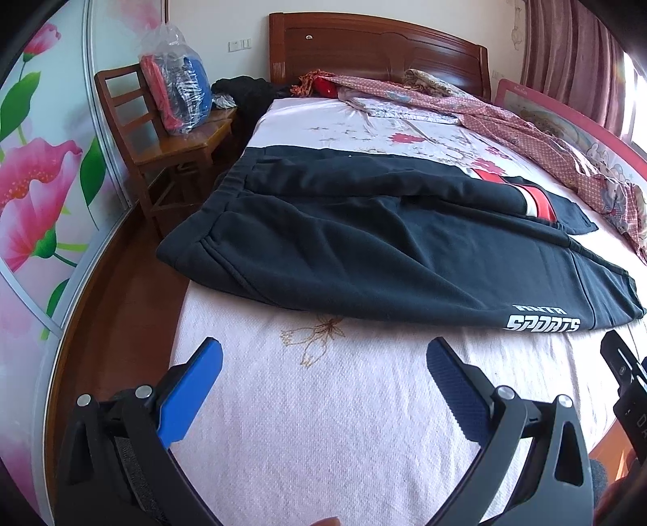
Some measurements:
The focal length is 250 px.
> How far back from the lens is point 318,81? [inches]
40.8 inches
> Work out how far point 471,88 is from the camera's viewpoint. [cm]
138.4 centimetres
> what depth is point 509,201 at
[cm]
29.7 centimetres
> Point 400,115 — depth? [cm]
79.8 centimetres
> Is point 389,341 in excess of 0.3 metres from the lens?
no
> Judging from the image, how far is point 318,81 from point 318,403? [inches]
55.5 inches
